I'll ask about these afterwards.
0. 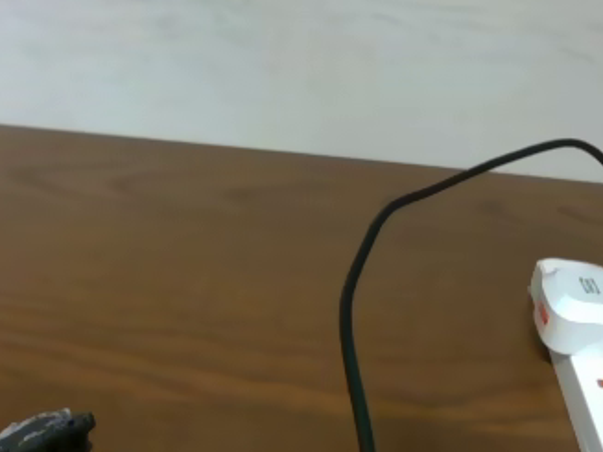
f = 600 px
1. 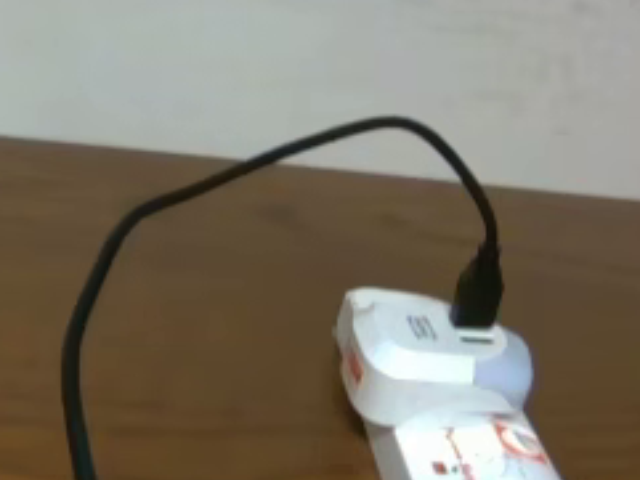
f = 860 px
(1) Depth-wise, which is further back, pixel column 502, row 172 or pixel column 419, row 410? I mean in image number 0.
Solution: Pixel column 502, row 172
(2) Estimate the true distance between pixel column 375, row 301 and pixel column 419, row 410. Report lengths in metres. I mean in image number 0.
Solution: 0.101 meters
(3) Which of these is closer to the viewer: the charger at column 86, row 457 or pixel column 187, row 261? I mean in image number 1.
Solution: The charger at column 86, row 457
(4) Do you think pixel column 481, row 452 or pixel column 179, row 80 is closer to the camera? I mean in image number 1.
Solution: Pixel column 481, row 452
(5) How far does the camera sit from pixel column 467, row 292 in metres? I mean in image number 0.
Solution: 0.419 meters
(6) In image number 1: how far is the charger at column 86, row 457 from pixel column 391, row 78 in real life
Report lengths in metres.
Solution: 0.381 meters
